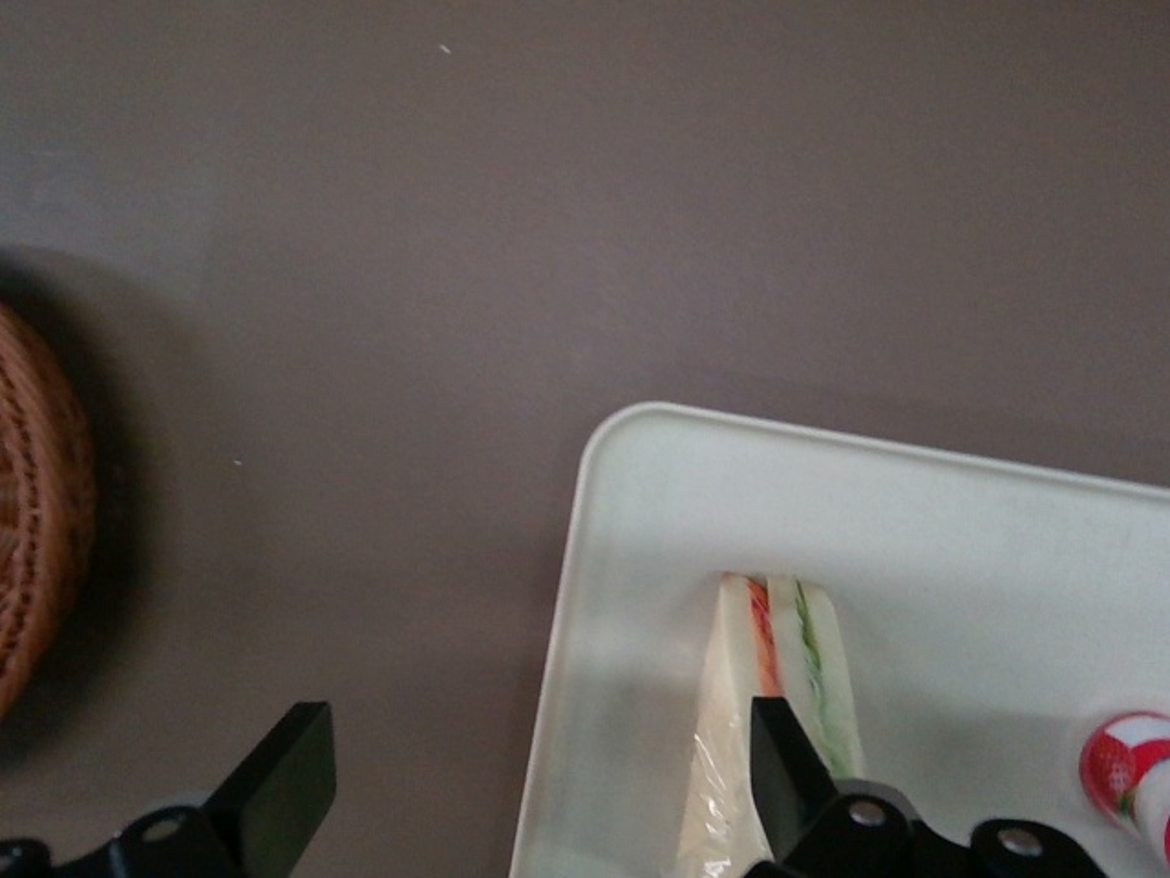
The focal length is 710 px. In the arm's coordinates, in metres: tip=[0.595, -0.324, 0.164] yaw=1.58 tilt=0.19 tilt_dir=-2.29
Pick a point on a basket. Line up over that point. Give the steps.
Basket: pixel (28, 496)
Spot straight below the gripper: (611, 550)
Error right in the image ≈ -0.242 m
Error up in the image ≈ 0.030 m
Image right, in the arm's axes = (cos(yaw), sin(yaw)) = (cos(1.58), sin(1.58)) = (-0.009, 1.000)
Image up, in the arm's axes = (-sin(yaw), cos(yaw)) = (-1.000, -0.009)
Move = error right × image right + error up × image up = -0.242 × (-0.009, 1.000) + 0.030 × (-1.000, -0.009) = (-0.028, -0.242) m
Goal = tip + move = (0.595, -0.324) + (-0.028, -0.242) = (0.567, -0.566) m
Distance to move = √((-0.028)² + (-0.242)²) = 0.244 m
Lined up already (within 0.02 m)? 0.244 ≥ 0.02, so no
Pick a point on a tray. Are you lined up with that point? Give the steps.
Tray: pixel (951, 529)
Spot straight below the gripper: (611, 550)
Error right in the image ≈ 0.146 m
Error up in the image ≈ 0.010 m
Image right, in the arm's axes = (cos(yaw), sin(yaw)) = (cos(1.58), sin(1.58)) = (-0.009, 1.000)
Image up, in the arm's axes = (-sin(yaw), cos(yaw)) = (-1.000, -0.009)
Move = error right × image right + error up × image up = 0.146 × (-0.009, 1.000) + 0.010 × (-1.000, -0.009) = (-0.011, 0.146) m
Goal = tip + move = (0.595, -0.324) + (-0.011, 0.146) = (0.584, -0.178) m
Distance to move = √((-0.011)² + 0.146²) = 0.146 m
Lined up (within 0.02 m)? 0.146 ≥ 0.02, so no
